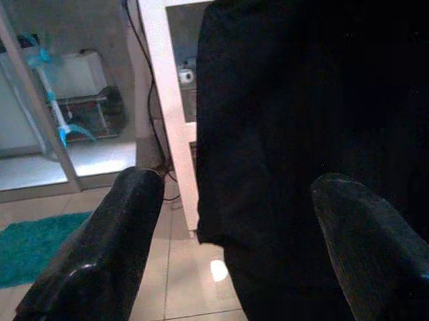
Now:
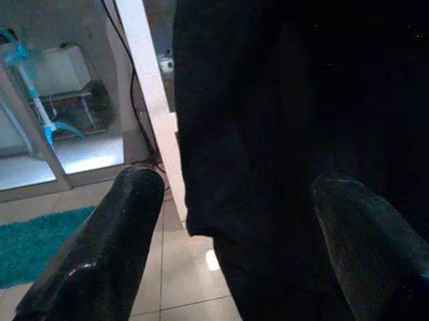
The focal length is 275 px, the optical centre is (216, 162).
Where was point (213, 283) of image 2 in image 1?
[217, 294]
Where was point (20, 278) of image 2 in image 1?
[27, 277]
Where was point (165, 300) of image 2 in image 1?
[169, 309]
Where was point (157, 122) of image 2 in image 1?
[172, 130]
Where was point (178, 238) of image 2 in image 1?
[185, 247]
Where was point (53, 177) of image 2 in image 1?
[65, 179]
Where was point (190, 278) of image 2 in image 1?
[195, 289]
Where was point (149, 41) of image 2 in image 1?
[169, 51]
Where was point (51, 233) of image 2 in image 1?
[60, 234]
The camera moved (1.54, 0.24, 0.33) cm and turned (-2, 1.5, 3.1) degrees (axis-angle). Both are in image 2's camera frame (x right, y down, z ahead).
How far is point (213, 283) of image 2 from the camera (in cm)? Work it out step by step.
In image 1: (217, 294)
Lens distortion: small
Without the rotation = (217, 294) rotated by (2, -1.5, -3.1) degrees = (217, 282)
Shift in x = 217 − 213 = 4 px, too small to triangulate
Depth by eye ≈ 83.5 cm
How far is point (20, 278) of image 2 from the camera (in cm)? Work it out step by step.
In image 1: (27, 277)
Lens distortion: small
Without the rotation = (27, 277) rotated by (2, -1.5, -3.1) degrees = (25, 278)
Shift in x = 25 − 20 = 5 px, too small to triangulate
Depth by eye ≈ 89.3 cm
